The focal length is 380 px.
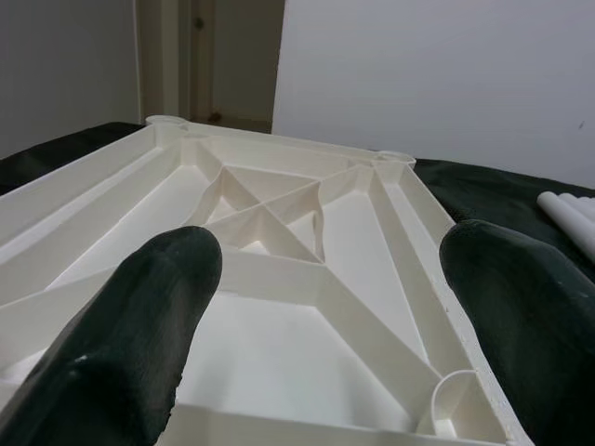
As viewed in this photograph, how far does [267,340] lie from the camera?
0.717 feet

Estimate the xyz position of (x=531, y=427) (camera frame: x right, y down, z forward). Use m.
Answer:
(0.041, 0.038, 0.068)

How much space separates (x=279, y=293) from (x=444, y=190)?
1.164 feet

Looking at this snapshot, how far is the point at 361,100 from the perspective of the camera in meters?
0.65

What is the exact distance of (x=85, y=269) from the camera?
0.24 metres

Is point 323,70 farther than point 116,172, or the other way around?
point 323,70

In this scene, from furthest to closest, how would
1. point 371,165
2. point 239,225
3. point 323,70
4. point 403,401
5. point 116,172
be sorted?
point 323,70 → point 371,165 → point 116,172 → point 239,225 → point 403,401

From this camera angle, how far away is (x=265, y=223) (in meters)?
0.33

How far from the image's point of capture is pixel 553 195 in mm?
548

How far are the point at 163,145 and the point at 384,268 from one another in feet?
1.11

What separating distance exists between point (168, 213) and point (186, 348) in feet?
0.89

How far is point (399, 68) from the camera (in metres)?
0.62

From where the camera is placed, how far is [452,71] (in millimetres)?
627

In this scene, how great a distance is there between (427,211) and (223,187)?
217 millimetres

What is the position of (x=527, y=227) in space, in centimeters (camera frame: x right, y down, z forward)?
(26.5, 0.7, 44.5)

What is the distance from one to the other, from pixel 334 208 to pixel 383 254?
0.334 feet

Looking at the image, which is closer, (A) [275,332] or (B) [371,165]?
(A) [275,332]

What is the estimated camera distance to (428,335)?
0.24 meters

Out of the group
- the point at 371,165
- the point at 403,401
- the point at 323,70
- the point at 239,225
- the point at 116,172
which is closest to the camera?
the point at 403,401

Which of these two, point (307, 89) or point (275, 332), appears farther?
point (307, 89)

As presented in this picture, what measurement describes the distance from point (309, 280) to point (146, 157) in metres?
0.29

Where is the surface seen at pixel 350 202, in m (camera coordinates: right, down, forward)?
(0.055, -0.023, 0.443)

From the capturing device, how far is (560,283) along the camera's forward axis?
6.4 cm
